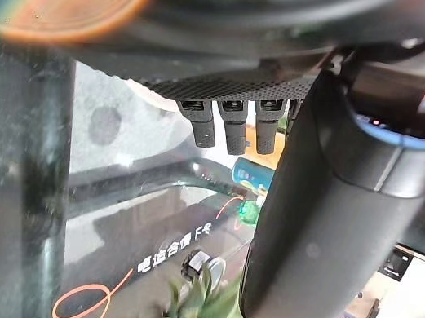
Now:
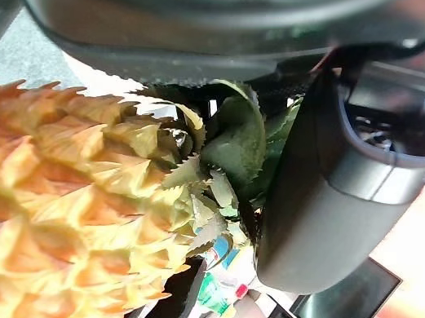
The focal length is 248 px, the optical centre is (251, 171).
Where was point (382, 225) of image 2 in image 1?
on the gripper
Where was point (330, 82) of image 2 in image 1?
on the gripper
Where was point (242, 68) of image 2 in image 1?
on the gripper
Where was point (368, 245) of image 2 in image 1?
on the gripper
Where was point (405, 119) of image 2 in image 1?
on the gripper
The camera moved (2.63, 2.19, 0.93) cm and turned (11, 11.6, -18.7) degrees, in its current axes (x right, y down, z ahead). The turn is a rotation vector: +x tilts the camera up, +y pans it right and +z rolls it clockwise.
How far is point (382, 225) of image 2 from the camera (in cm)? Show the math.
Match in image 1: it moves with the camera, so can't triangulate
Depth ~ 6.0 cm
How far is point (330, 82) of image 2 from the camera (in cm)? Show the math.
Match in image 1: it moves with the camera, so can't triangulate
Depth ~ 5.6 cm
